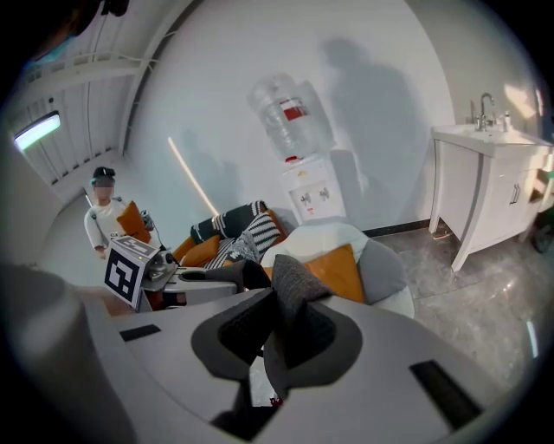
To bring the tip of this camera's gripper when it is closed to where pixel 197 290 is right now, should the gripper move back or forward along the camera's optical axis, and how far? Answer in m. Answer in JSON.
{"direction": "forward", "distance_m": 0.042}

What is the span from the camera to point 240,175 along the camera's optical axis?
44.15 inches

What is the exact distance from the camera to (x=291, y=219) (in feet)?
4.036

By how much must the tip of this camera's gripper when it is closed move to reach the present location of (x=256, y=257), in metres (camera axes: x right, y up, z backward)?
(-0.142, -0.183, -0.763)

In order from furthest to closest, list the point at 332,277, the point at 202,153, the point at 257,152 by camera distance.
the point at 202,153, the point at 257,152, the point at 332,277

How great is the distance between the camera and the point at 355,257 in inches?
22.37

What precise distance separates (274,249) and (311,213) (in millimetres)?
321

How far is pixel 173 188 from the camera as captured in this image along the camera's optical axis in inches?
61.80

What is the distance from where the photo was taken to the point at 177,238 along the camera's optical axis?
7.325 ft

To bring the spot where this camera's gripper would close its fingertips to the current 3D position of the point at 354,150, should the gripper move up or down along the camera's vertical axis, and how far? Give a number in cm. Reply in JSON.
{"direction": "up", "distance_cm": 52.7}

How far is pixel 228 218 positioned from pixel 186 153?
86.9 cm

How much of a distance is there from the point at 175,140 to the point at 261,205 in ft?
4.115

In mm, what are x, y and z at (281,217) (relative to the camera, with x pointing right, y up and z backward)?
(31, 59, -1250)

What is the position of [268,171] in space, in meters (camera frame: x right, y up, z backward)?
(-0.078, 0.420, -1.012)

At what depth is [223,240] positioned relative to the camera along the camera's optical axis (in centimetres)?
150.4

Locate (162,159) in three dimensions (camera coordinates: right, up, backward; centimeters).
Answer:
(-156.9, 85.7, -132.0)

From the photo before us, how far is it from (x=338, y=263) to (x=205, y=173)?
1.439 metres

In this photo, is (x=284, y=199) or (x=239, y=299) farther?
(x=284, y=199)

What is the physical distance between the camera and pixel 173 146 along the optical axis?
1145mm

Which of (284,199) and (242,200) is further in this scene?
(242,200)

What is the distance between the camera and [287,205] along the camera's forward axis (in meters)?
1.154

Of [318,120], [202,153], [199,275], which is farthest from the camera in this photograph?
[202,153]

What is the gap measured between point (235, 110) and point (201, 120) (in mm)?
386

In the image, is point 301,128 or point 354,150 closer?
point 301,128

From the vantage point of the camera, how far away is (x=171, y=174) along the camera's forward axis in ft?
4.664

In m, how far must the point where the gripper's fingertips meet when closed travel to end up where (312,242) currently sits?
0.632

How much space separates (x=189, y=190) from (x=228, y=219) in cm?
69.5
